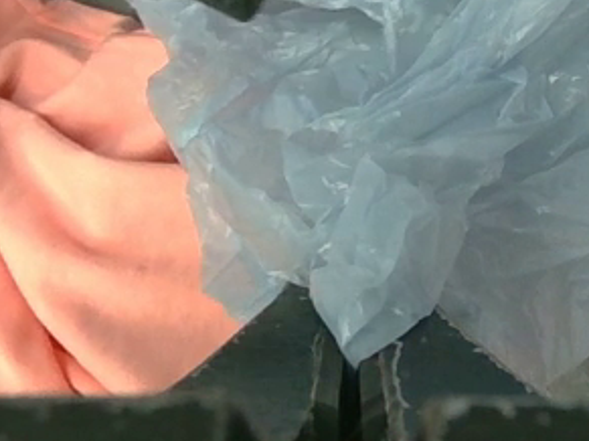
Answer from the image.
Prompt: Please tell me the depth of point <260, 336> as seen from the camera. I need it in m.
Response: 0.095

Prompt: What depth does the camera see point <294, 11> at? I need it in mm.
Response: 194

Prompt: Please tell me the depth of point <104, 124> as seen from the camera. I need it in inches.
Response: 11.4

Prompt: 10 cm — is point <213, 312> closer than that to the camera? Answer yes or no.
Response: no

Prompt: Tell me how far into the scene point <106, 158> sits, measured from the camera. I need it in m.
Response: 0.275

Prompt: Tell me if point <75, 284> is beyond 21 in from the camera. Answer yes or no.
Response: no

